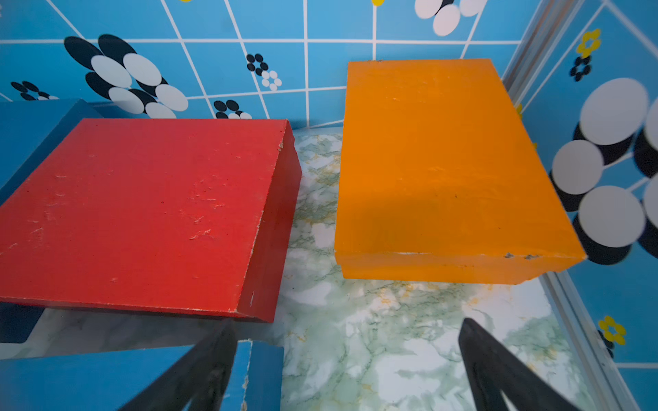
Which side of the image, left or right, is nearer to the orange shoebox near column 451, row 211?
Right.
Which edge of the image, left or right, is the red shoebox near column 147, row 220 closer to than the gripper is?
Left.
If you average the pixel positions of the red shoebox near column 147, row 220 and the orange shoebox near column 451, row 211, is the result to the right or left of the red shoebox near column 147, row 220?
Right.
